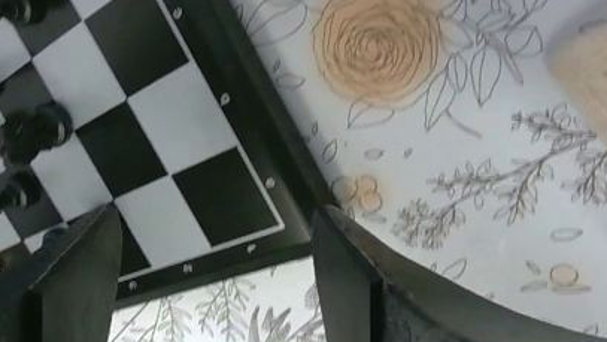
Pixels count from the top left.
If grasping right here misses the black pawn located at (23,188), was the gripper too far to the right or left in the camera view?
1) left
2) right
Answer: 2
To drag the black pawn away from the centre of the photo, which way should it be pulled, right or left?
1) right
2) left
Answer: 2
